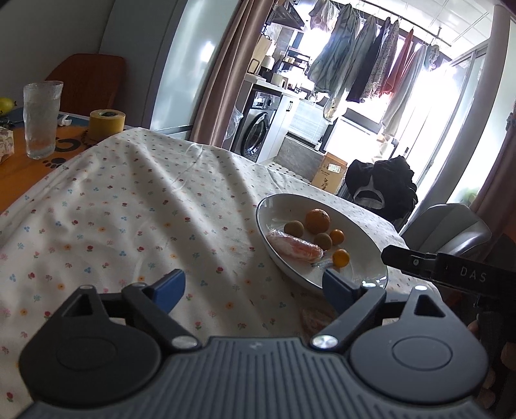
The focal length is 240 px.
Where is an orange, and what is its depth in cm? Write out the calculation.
Location: (318, 220)
Endpoints: (305, 221), (330, 221)
Size in the image = 330 - 305 = 25 px
Actual size ~ 3.9 cm
Depth = focal length * actual size / size in the image = 240 * 3.9 / 25 = 37.4 cm
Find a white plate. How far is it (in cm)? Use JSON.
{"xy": [276, 210], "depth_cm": 34.6}
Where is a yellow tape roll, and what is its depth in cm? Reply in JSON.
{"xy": [106, 122], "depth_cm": 37.8}
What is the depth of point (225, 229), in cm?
31.1
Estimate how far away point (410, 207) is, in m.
1.086
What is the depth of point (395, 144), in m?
2.296
